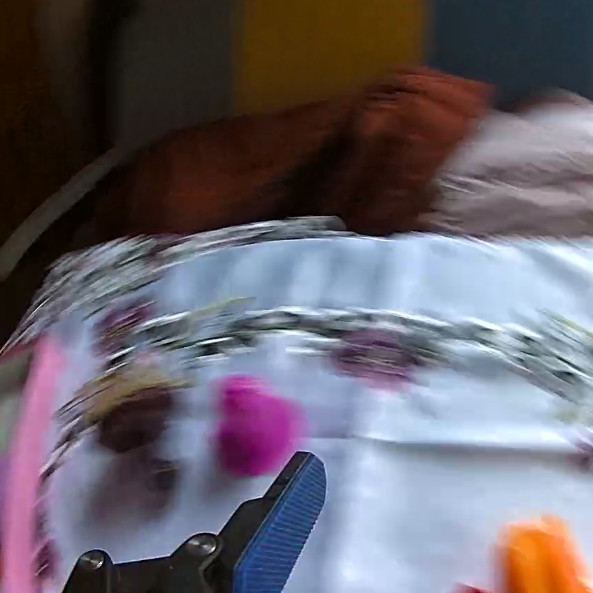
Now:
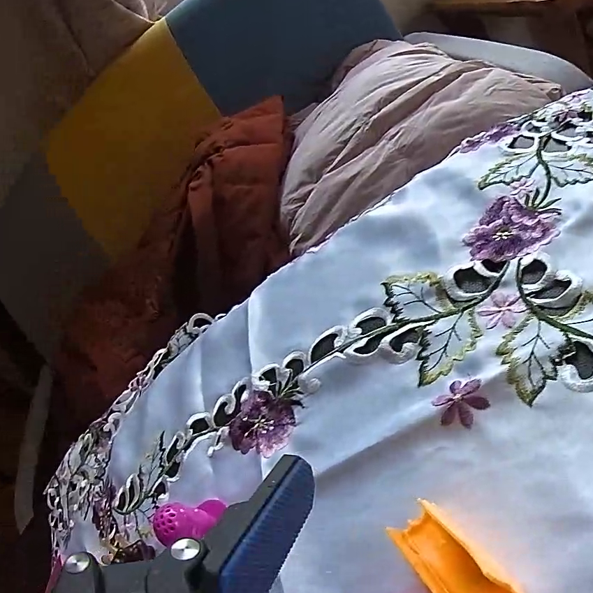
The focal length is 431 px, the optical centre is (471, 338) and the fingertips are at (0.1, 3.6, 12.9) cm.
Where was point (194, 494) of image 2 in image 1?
[266, 379]
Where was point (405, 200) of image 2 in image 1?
[589, 261]
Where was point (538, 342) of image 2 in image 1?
out of view
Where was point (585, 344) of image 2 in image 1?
out of view
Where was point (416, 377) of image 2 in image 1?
[558, 411]
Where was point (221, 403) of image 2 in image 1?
[333, 315]
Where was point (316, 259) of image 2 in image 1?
[486, 253]
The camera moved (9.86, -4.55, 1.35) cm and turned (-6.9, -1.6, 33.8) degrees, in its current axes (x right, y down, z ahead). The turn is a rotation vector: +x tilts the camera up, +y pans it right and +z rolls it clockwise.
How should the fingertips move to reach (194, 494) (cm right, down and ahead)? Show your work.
Same point in image 1: (266, 379)
Lens distortion: too large to triangulate
Depth by eye ≈ 24.5 cm
Right of the camera ≈ -19.8 cm
Down from the camera ≈ 11.1 cm
Offset = (right, down, depth) - fingertips = (-19.8, 11.1, 24.5) - (0.1, 3.6, 12.9) = (-19.9, 7.5, 11.6) cm
Between the fingers? no
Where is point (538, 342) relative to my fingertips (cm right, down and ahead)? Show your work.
Same point in image 1: out of view, so can't triangulate
Depth by eye ≈ 22.4 cm
Right of the camera = (x - centre x) * depth / focal length = (538 - 471) * 22.4 / 431 = 3.5 cm
Down from the camera = (y - centre y) * depth / focal length = (342 - 338) * 22.4 / 431 = 0.2 cm
Offset = (right, down, depth) - fingertips = (3.5, 0.2, 22.4) - (0.1, 3.6, 12.9) = (3.4, -3.4, 9.5) cm
Between the fingers? no
